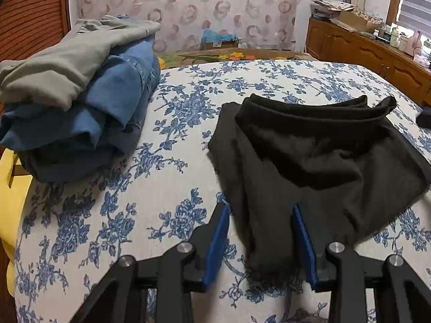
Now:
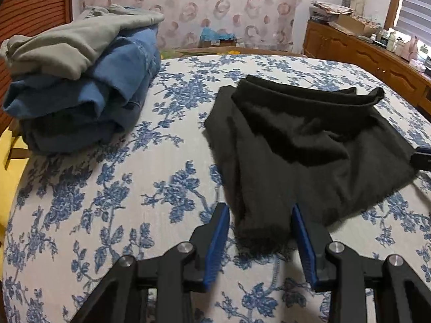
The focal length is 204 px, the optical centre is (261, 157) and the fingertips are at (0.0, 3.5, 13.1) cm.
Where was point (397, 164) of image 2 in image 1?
[408, 176]
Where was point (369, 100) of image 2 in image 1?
[381, 111]
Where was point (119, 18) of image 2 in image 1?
[110, 34]
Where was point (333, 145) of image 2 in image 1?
[345, 164]
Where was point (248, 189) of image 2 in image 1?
[256, 222]
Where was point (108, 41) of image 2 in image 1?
[98, 62]
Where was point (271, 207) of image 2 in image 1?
[279, 239]
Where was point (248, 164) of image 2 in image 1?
[256, 193]
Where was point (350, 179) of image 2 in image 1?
[362, 200]
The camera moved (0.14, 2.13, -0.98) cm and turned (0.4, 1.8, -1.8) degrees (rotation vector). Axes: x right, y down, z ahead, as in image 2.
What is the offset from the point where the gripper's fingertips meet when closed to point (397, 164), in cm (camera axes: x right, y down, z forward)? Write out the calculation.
Match in image 1: (408, 176)
Lens distortion: too large to triangulate
Depth by eye ≈ 18.1 cm
Right of the camera ≈ 14.3 cm
Down from the camera ≈ 0.7 cm
From the fingertips = (right, down, depth) - fingertips = (14.3, 0.7, 18.1) - (0.0, 3.5, 13.1) = (14.3, -2.8, 5.0) cm
If I closed now, would that point be between the fingertips? no
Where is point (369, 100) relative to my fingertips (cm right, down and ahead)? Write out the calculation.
Match in image 1: (381, 111)
Lens distortion: too large to triangulate
Depth by eye ≈ 19.0 cm
Right of the camera ≈ 11.6 cm
Down from the camera ≈ -6.1 cm
From the fingertips = (right, down, depth) - fingertips = (11.6, -6.1, 19.0) - (0.0, 3.5, 13.1) = (11.6, -9.6, 5.9) cm
If I closed now, would that point be between the fingertips? no
